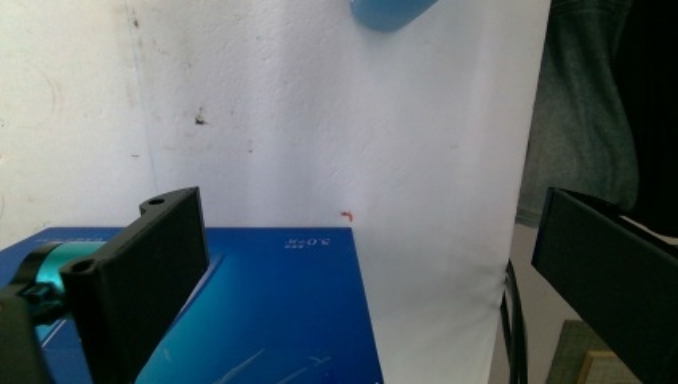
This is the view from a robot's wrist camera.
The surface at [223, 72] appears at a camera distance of 10 inches.
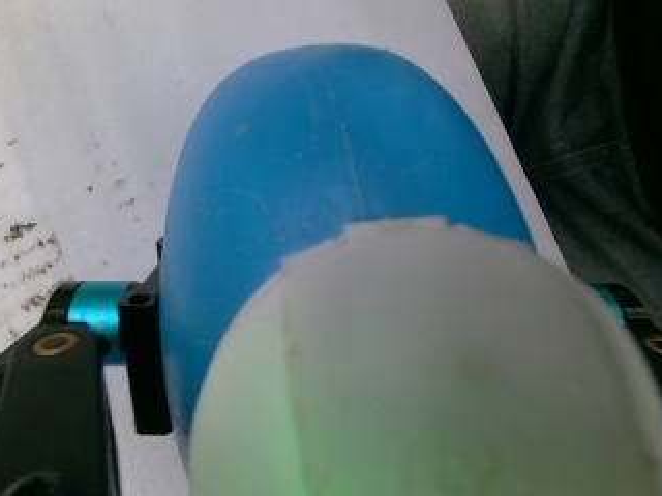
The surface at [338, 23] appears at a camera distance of 9 inches.
